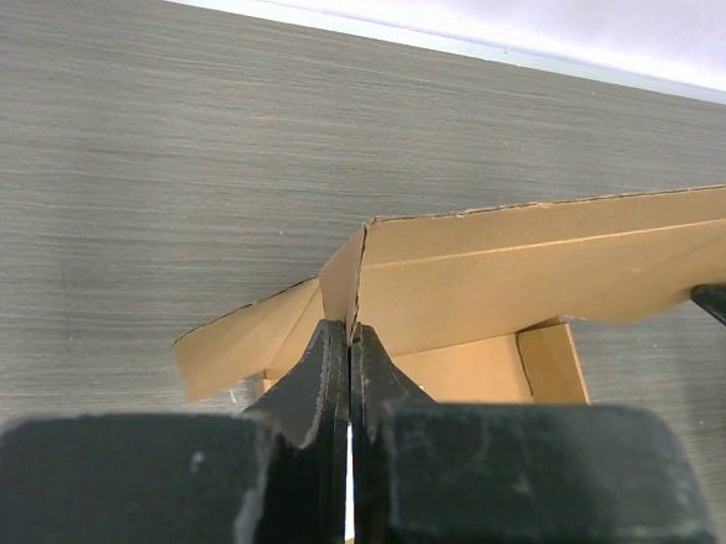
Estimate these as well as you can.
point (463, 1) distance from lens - 52.9 cm.
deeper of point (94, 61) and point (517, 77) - Point (517, 77).
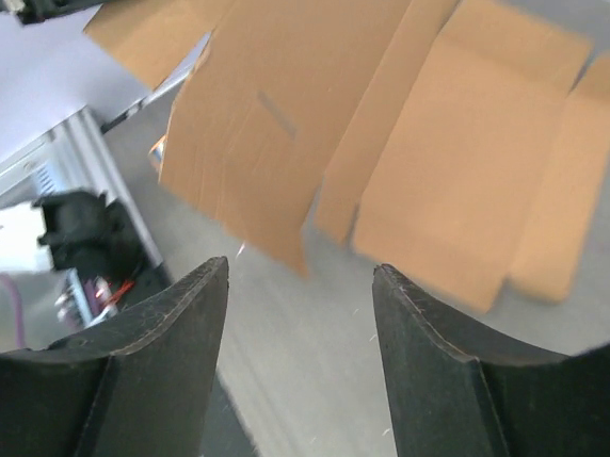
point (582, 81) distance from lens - 51.0 cm.
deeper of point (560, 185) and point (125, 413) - Point (560, 185).
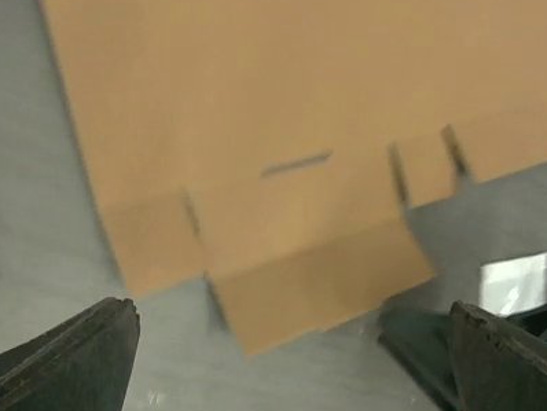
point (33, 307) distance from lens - 33.3 cm.
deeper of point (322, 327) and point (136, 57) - Point (322, 327).
